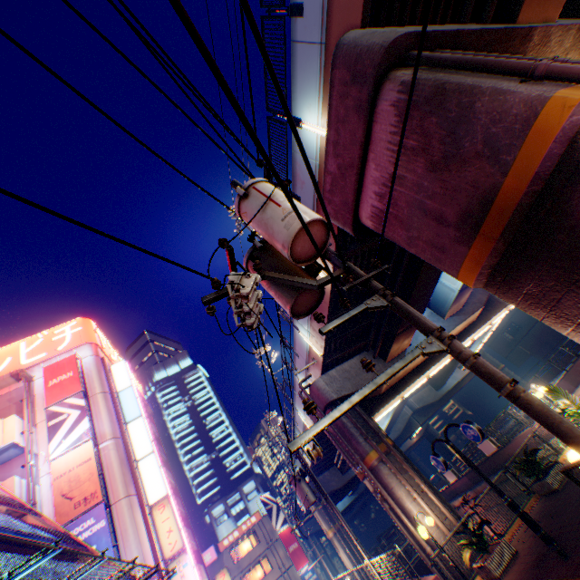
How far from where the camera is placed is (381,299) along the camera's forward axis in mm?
4227

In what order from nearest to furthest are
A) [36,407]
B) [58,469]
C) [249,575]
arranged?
[58,469] < [36,407] < [249,575]

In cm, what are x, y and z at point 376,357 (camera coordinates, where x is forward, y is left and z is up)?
(1655, -494, -385)

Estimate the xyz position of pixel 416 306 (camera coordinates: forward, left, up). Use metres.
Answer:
(14.09, -6.14, -0.81)

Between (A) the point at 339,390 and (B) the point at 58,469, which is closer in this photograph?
(A) the point at 339,390

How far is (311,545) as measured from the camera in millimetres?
47438

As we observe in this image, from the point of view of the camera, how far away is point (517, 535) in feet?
32.2

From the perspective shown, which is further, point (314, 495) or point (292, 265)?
point (314, 495)

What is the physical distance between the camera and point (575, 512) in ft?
26.4

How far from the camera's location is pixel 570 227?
411cm

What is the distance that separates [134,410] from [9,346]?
48.6 ft

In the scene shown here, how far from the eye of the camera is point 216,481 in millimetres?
65562

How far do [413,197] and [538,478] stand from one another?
40.0ft

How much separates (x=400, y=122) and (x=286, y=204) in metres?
3.08

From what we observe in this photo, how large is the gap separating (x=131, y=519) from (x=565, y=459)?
23.6 m

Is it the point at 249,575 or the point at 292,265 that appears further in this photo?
the point at 249,575

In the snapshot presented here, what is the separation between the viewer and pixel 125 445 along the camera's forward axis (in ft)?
73.5

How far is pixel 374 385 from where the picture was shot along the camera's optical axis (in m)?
3.26

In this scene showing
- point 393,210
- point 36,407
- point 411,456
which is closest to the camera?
point 393,210

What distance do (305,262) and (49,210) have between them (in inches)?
122

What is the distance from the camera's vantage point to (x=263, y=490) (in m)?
64.2

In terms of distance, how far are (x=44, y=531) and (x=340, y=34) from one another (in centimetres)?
2104

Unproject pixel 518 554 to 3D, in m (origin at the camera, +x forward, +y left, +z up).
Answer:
(8.77, -6.92, -7.98)
